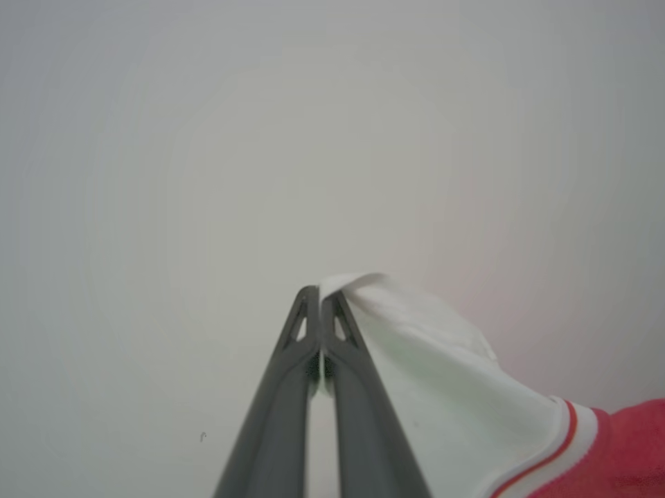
(1) Distance of the spot at (x=276, y=154) from the lens (millimeters)?
Solution: 369
(2) What's the z-distance of the spot at (x=260, y=71) from the camera (millimeters)?
Solution: 358
(3) Tell me how far into the scene the spot at (x=166, y=109) sits, measured from the camera. (Unit: millimeters)
Solution: 342
(4) Checking: how far is the spot at (x=166, y=109) from the spot at (x=276, y=154) (millimeters)?
Solution: 121
(5) Say the depth of the spot at (x=70, y=180). (Unit: millimeters)
Solution: 334
(6) How far back from the lens is the spot at (x=235, y=131) (millimeters)?
Solution: 359
